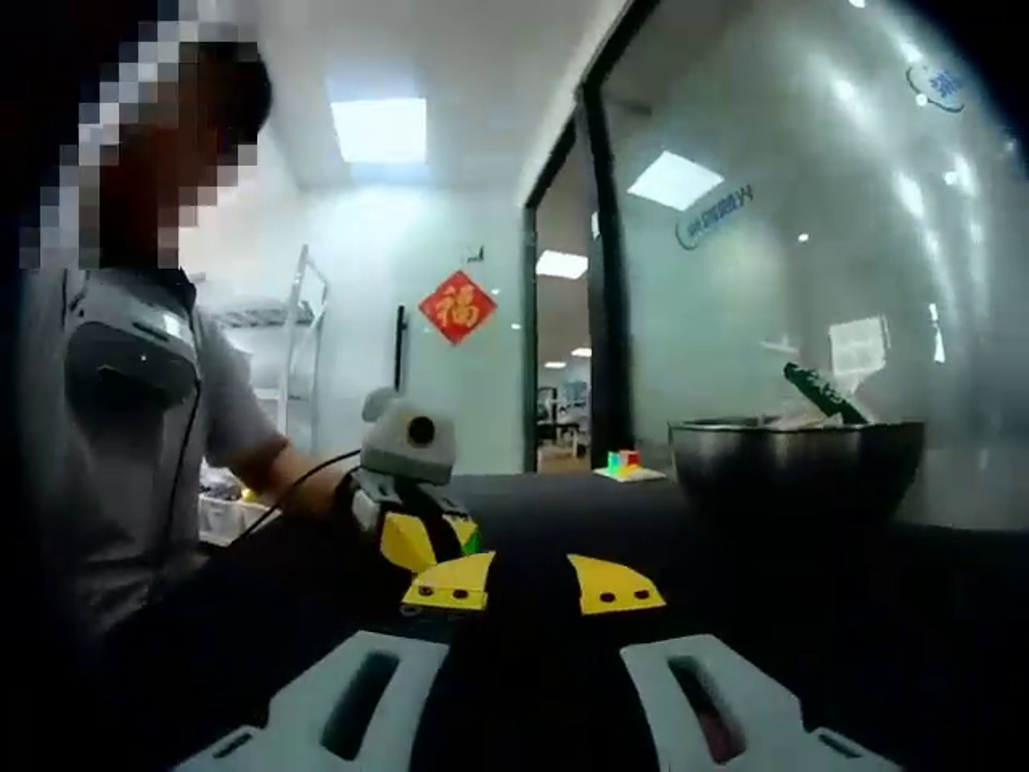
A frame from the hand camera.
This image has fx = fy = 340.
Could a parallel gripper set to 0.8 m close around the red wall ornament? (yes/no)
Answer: Yes.
